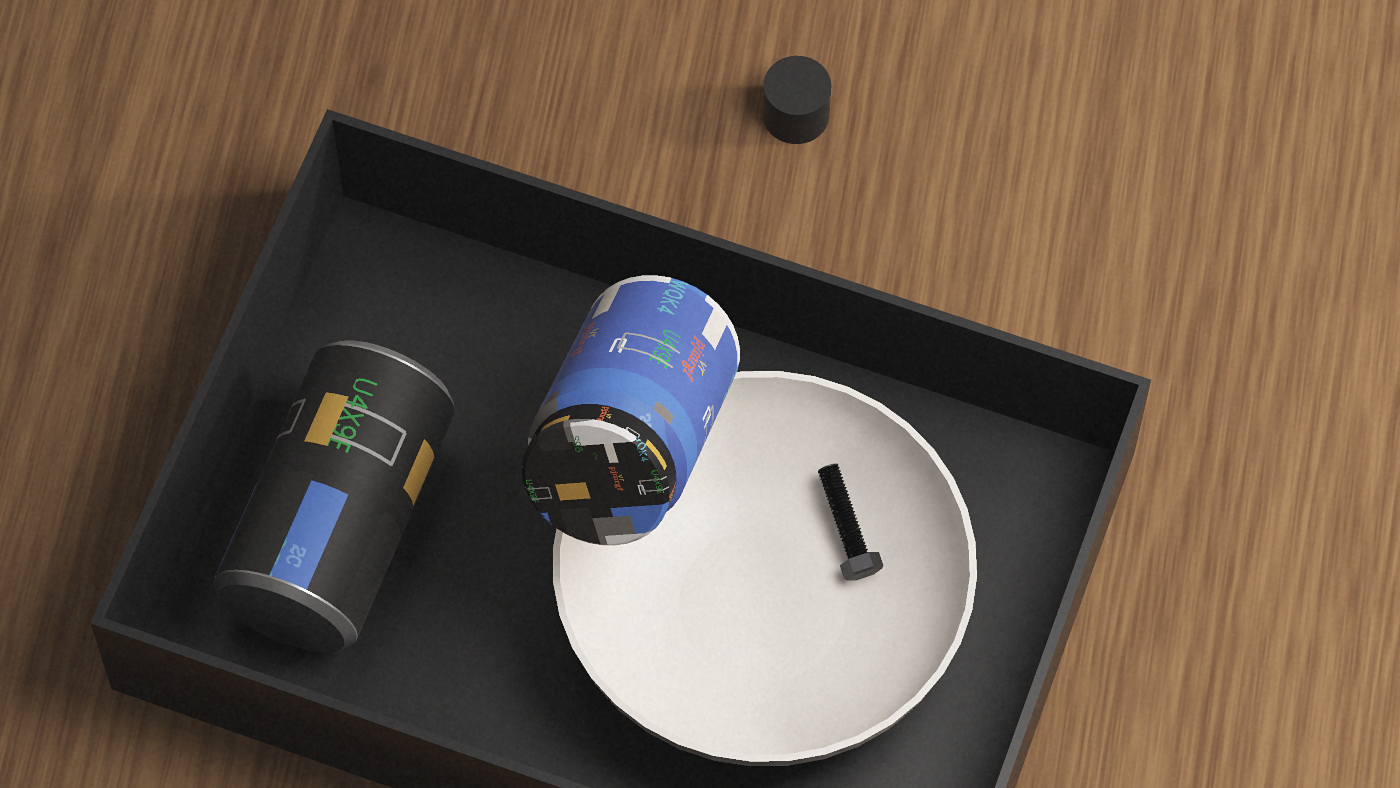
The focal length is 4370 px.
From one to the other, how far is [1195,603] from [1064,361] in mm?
125

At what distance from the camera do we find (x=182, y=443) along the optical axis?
1850mm

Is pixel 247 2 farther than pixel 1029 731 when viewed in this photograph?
Yes

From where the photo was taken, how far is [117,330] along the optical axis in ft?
6.418

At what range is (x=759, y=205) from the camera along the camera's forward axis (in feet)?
6.512

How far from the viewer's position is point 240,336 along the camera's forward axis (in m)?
1.884

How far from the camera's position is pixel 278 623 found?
186.5 centimetres

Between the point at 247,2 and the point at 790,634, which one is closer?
the point at 790,634

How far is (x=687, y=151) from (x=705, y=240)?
0.113 metres

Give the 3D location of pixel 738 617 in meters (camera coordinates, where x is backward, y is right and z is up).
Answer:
(-1.891, 0.017, -0.097)

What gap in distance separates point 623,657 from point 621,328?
151 mm

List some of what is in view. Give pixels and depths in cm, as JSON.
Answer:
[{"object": "can", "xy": [334, 496], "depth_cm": 184.7}, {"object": "jar", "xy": [630, 410], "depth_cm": 177.3}]

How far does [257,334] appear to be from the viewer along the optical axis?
191.2 cm

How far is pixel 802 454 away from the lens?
6.268 feet

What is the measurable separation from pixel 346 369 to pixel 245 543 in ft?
0.291

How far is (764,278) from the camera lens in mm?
1903

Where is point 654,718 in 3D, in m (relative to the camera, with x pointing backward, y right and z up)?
(-1.847, -0.019, -0.137)
